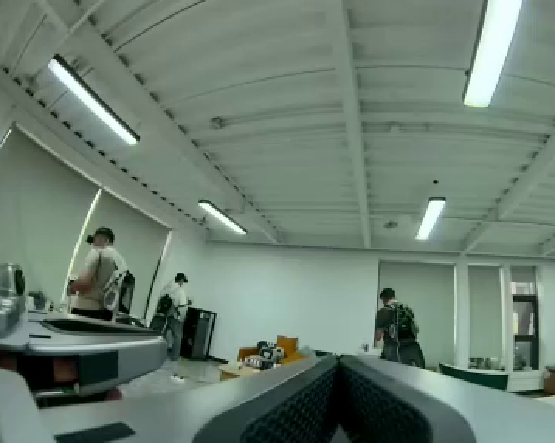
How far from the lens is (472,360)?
9.318ft

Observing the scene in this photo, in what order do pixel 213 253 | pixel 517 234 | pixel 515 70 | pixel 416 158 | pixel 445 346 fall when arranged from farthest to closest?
pixel 213 253
pixel 445 346
pixel 517 234
pixel 416 158
pixel 515 70

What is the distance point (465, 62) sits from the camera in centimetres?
110.6

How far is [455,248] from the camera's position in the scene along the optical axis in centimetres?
348.1

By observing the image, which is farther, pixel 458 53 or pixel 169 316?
pixel 169 316

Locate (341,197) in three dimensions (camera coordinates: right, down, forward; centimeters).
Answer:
(88.4, -34.7, 318.7)

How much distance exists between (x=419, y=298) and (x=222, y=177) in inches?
155.61

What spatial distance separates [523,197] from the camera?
5.597 ft

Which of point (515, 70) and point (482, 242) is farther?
point (482, 242)

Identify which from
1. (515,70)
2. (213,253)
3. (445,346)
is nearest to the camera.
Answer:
(515,70)

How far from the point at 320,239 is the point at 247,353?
2.54 meters

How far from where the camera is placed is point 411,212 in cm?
305.6

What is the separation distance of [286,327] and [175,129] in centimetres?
371.3

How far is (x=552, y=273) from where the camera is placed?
255.3cm

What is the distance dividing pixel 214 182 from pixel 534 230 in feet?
16.35

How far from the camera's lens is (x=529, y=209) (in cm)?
203.5

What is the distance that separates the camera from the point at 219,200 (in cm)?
413.8

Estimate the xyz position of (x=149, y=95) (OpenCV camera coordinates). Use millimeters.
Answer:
(-1294, -1226, 2158)

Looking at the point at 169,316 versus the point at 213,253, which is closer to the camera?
the point at 169,316

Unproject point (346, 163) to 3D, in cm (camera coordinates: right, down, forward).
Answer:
(74.5, -66.1, 250.7)

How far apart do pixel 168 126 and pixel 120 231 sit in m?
2.68

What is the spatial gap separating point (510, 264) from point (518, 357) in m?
1.91

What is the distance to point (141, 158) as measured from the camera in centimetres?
335.7
